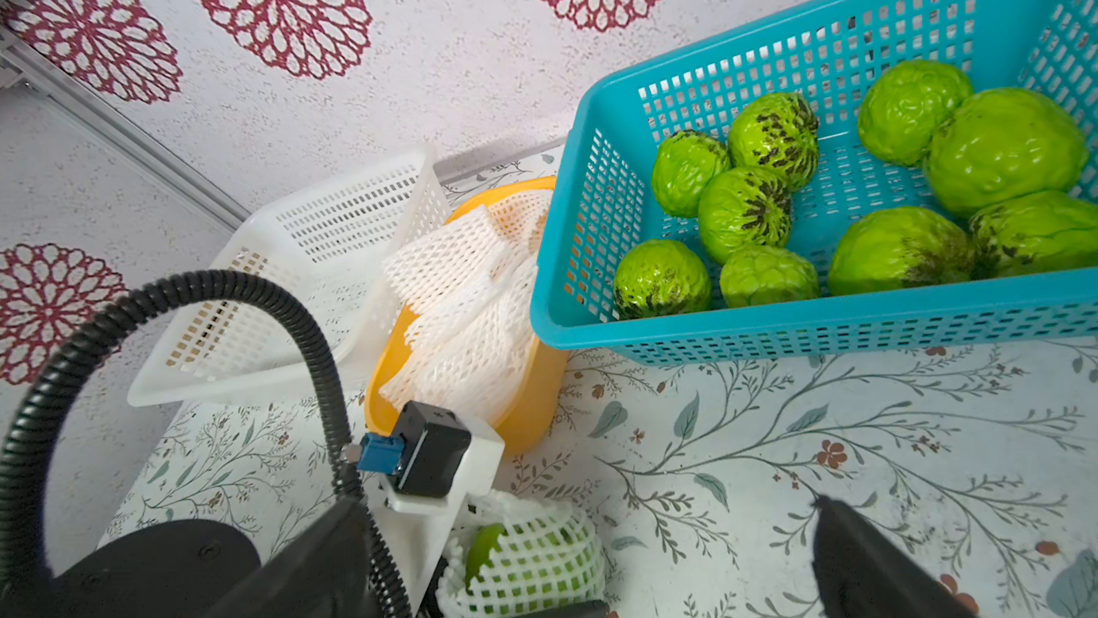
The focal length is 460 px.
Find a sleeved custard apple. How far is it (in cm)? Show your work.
Pixel: (531, 559)
Edges: (437, 596), (592, 519)
Apparent span = sqrt((592 - 437)**2 + (596 - 519)**2) = 173 px
Real span ~ 8.5 cm
Depth = focal length * real span / apparent span = 460 * 8.5 / 173 = 22.6 cm
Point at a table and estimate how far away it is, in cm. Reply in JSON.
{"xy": [868, 434], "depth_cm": 28.0}
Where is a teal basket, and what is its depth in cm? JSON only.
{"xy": [795, 325], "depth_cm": 22.4}
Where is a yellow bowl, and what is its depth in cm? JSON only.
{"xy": [536, 392], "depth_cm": 34.0}
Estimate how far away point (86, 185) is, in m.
0.658
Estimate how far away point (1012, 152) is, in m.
0.261
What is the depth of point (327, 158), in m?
0.719
